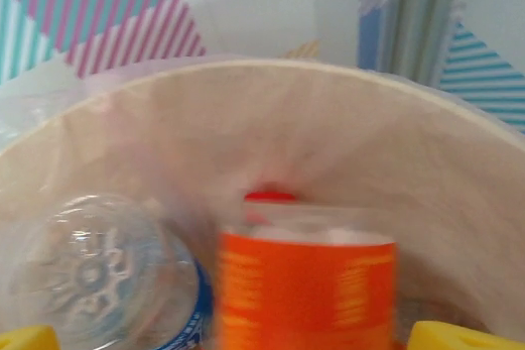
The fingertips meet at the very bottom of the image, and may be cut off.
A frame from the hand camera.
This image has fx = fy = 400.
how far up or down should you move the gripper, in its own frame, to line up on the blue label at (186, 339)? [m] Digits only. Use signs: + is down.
0.075

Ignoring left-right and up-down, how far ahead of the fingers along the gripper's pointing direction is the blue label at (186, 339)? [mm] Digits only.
73

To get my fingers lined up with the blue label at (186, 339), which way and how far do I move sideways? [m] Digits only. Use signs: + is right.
-0.021

